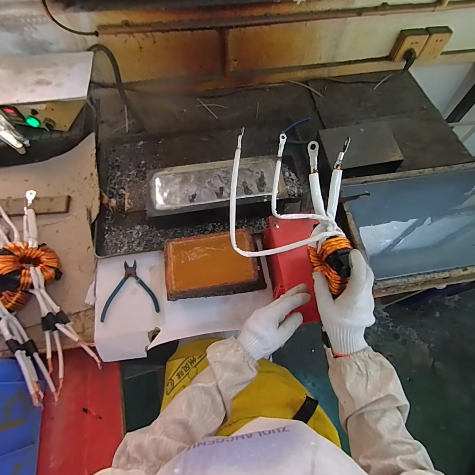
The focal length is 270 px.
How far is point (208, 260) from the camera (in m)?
0.598
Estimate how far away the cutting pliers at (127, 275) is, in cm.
63.3
